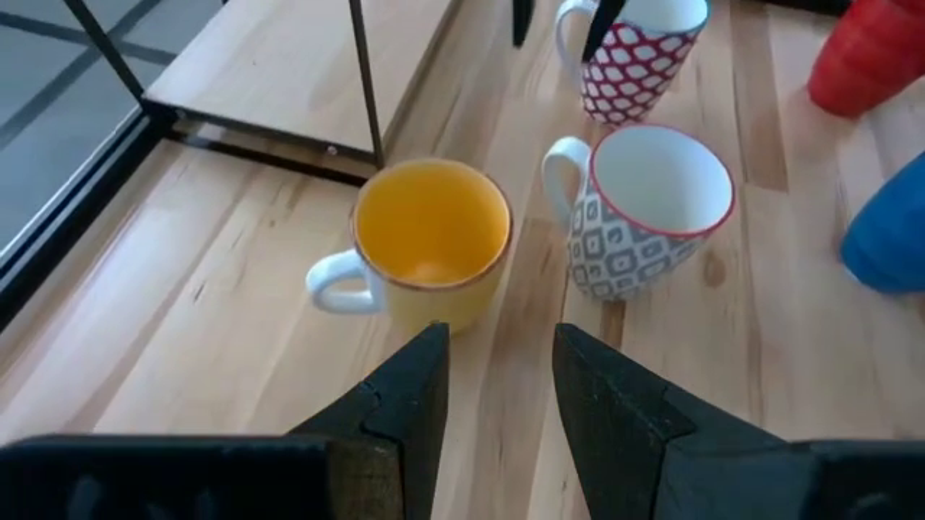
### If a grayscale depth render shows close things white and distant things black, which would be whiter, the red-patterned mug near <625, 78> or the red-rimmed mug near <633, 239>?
the red-rimmed mug

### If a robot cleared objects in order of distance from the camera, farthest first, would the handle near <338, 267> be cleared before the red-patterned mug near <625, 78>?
no

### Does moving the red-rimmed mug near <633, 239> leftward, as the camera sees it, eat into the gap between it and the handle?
yes

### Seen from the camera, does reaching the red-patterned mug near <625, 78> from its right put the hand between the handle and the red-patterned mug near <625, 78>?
no

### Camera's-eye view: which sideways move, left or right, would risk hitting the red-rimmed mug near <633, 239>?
right

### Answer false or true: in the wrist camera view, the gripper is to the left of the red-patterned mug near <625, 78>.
true

